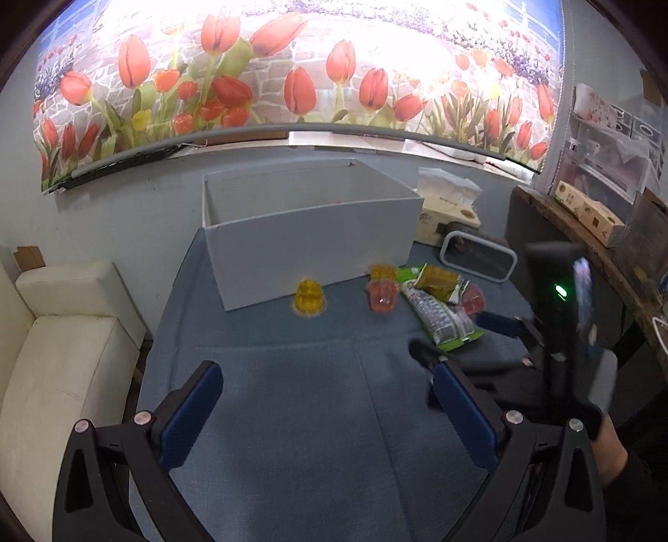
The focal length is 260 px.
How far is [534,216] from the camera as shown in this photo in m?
0.667

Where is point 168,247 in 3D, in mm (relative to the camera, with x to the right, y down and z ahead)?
(-433, -109, 582)

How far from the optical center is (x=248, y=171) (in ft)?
1.257

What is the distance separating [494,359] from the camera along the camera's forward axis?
269 millimetres

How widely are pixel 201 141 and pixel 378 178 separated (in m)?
0.407

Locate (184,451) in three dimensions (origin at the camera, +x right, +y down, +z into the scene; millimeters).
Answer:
(-50, 56, 64)

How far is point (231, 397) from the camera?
8.74 inches

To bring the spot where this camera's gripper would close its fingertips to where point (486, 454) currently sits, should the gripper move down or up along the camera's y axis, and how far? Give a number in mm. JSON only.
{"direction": "down", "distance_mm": 18}

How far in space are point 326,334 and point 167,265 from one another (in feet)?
1.871

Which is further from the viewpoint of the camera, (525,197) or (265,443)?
(525,197)

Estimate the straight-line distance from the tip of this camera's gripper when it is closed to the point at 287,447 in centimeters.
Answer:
12.6

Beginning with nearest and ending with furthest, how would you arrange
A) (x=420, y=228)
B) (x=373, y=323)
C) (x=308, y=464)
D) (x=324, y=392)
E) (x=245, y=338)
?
(x=308, y=464), (x=324, y=392), (x=245, y=338), (x=373, y=323), (x=420, y=228)

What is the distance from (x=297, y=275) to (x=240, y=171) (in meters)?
0.218

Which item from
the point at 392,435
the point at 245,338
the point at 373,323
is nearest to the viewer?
the point at 392,435

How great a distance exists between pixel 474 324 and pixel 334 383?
21.1 cm

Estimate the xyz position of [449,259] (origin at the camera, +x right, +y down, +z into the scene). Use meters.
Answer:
(0.201, -0.048, 0.401)

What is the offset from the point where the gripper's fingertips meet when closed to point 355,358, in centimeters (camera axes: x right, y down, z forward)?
(2.7, 4.1, 13.8)

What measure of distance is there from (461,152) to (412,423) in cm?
68.9

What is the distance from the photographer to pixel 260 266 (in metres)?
0.280

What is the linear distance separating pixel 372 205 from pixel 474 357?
22.4 cm

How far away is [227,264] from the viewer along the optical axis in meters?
0.260

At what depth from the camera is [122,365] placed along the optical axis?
57.3 cm

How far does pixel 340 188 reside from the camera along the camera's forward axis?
1.560ft

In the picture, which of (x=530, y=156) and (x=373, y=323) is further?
(x=530, y=156)

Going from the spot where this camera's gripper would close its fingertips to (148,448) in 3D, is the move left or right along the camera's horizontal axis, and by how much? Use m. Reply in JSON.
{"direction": "left", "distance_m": 0.052}

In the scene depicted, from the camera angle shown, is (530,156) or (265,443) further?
(530,156)

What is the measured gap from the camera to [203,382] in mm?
87
